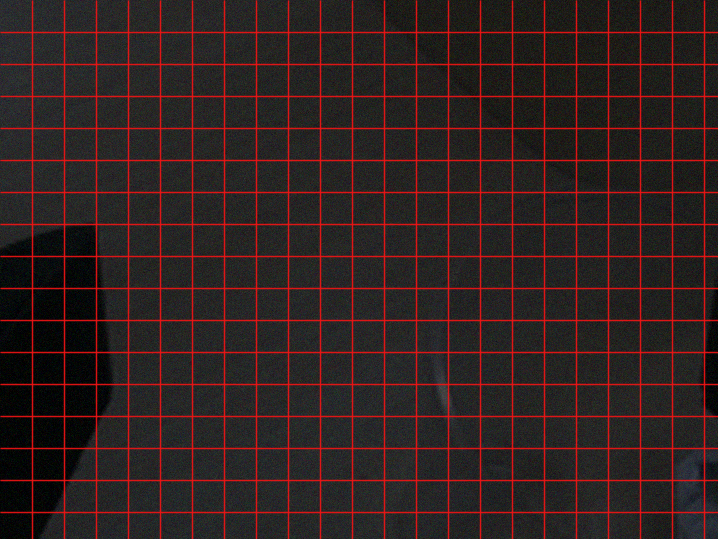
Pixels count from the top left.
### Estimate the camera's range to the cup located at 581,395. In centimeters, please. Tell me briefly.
Roughly 22.6 centimeters.

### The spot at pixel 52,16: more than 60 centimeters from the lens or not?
No.

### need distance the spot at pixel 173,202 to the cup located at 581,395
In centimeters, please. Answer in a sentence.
They're about 13.5 centimeters apart.

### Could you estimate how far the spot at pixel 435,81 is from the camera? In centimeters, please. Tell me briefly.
29.2 centimeters or so.

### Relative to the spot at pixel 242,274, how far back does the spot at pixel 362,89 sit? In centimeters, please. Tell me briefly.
5.0 centimeters, approximately.

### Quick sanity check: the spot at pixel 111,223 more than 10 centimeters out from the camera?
Yes.

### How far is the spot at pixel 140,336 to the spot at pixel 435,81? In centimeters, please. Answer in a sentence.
My estimate is 14.5 centimeters.

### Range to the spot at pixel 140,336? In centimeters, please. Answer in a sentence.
It's 22.0 centimeters away.

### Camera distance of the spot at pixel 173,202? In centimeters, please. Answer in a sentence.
It's 24.6 centimeters away.

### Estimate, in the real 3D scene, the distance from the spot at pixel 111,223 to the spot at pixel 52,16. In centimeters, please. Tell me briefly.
Straight line: 10.2 centimeters.

